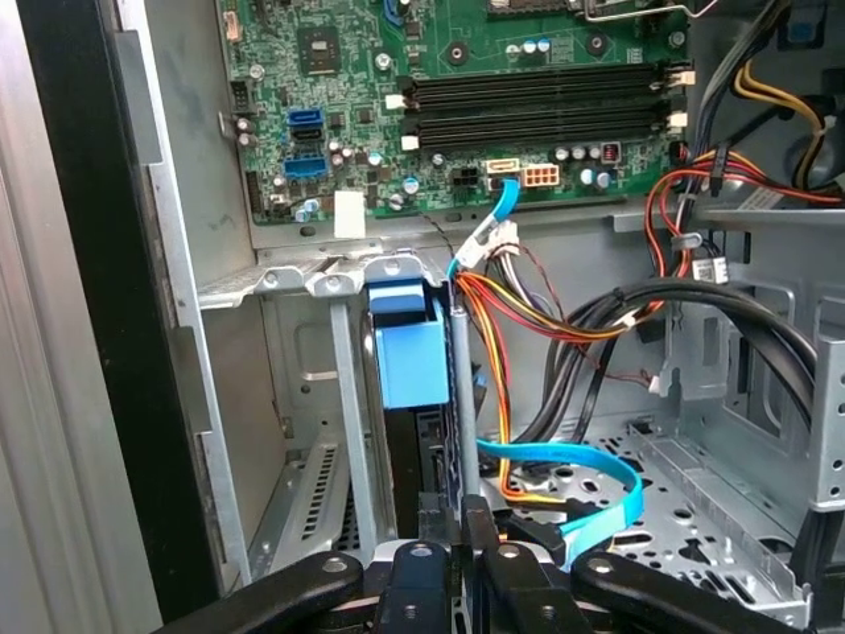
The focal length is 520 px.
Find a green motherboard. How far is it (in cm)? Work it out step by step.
Pixel: (391, 99)
Edges: (234, 112), (683, 112)
Apparent size = 683 - 234 = 449 px
Actual size: about 23.7 cm
Distance = focal length * actual size / apparent size = 520 * 23.7 / 449 = 27.4 cm
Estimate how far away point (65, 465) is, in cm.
33.7
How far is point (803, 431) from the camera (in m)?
0.230
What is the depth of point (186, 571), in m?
0.158
